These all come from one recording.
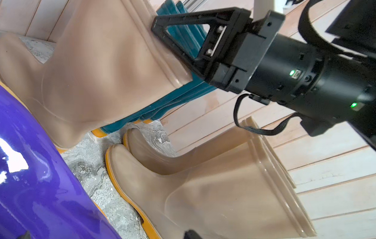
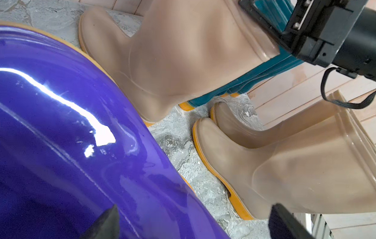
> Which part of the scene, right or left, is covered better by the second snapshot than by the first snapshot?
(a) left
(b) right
(a)
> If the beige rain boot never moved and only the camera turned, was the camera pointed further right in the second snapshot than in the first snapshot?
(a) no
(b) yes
(a)
